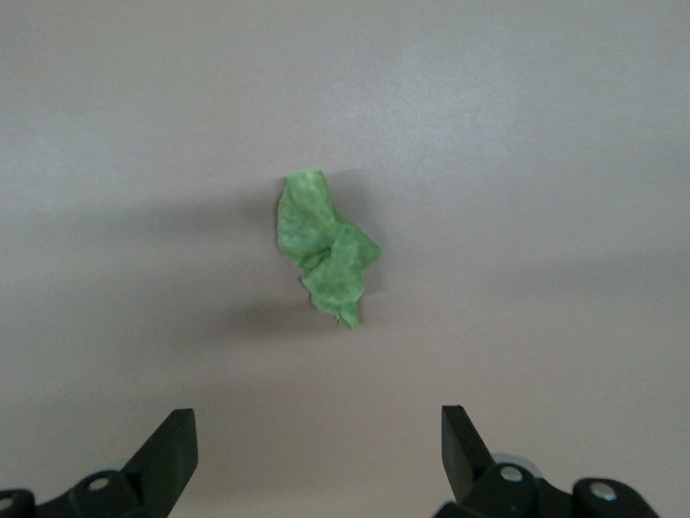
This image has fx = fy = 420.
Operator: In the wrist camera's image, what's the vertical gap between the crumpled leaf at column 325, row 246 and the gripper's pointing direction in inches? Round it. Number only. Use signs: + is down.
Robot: -2
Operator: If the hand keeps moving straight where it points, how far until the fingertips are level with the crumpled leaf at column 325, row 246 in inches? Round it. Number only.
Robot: 8
